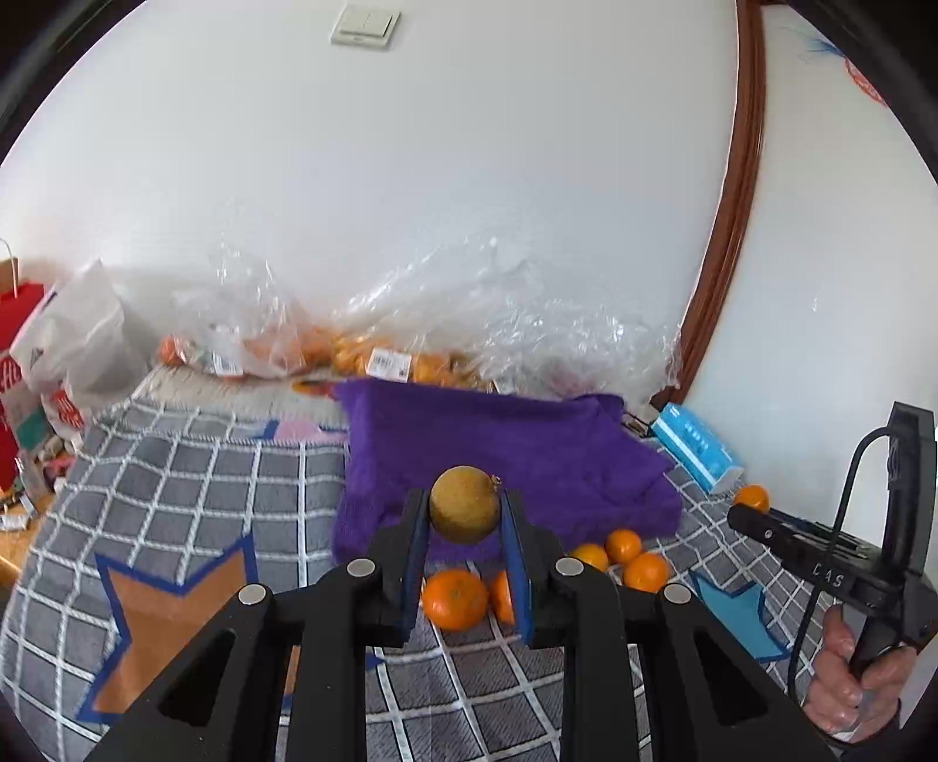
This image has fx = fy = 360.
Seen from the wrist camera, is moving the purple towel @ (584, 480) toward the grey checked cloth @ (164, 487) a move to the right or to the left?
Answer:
Left.
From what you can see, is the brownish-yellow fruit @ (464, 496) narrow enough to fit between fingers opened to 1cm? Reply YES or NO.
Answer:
NO.
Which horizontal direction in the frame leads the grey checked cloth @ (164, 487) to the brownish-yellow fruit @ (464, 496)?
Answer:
Right.
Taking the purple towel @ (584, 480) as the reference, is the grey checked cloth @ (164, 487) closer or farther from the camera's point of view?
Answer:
Closer.
